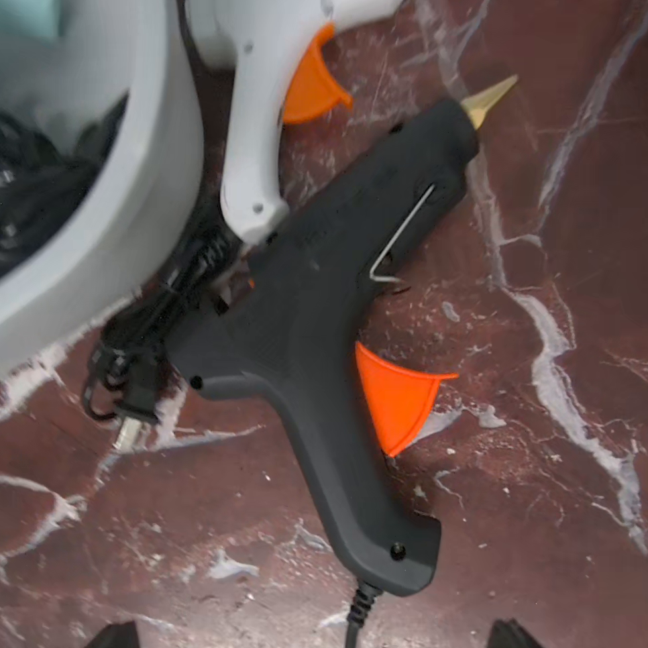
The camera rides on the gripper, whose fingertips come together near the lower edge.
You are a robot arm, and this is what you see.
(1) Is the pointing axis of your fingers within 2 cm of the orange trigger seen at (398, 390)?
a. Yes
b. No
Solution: b. No
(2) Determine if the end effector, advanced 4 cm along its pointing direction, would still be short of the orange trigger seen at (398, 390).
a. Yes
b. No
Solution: a. Yes
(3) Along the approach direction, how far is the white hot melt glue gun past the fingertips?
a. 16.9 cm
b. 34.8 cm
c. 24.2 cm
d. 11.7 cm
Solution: a. 16.9 cm
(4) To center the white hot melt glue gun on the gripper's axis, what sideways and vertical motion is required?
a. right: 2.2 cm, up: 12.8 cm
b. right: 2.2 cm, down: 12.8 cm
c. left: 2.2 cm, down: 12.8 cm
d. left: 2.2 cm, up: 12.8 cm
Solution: d. left: 2.2 cm, up: 12.8 cm
